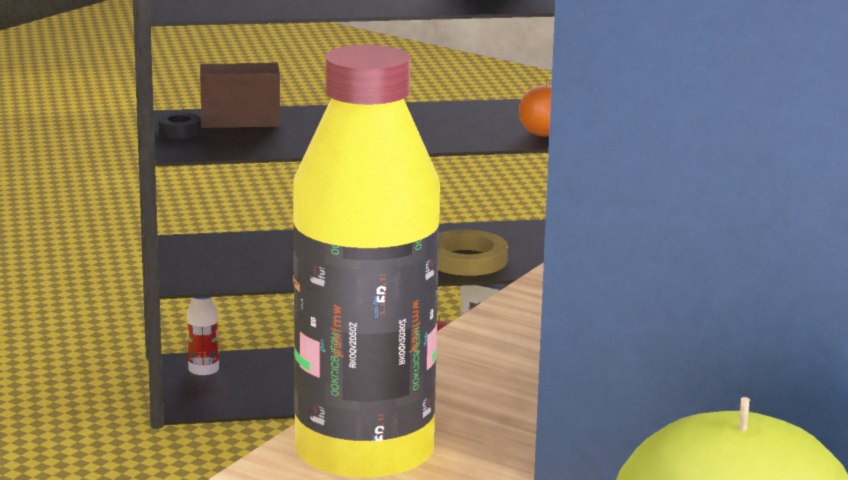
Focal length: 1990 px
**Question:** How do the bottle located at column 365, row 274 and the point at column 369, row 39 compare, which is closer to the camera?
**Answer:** the bottle located at column 365, row 274

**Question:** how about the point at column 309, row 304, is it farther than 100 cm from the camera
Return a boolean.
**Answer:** false

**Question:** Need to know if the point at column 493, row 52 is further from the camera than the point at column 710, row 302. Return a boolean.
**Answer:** true

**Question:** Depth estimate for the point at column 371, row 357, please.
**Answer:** 71.6 cm

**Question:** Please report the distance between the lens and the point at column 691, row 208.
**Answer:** 66.8 cm

